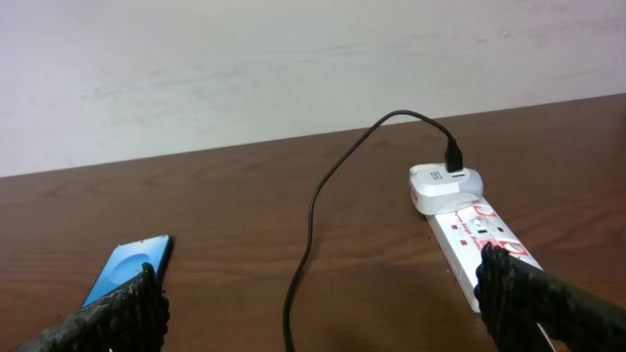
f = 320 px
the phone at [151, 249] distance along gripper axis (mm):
236
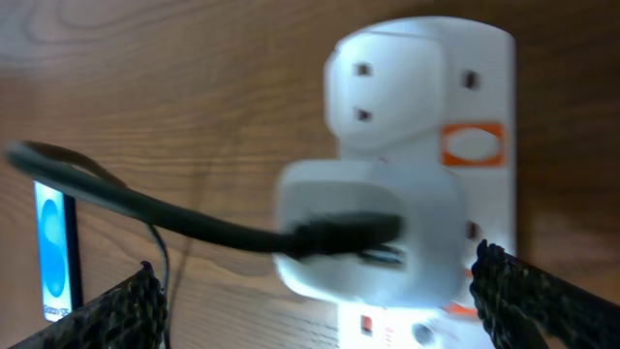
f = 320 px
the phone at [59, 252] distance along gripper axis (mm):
183
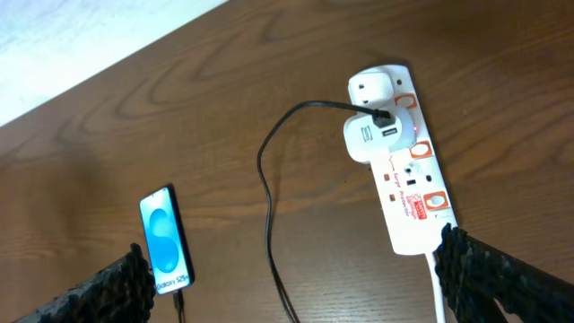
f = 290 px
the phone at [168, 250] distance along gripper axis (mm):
279
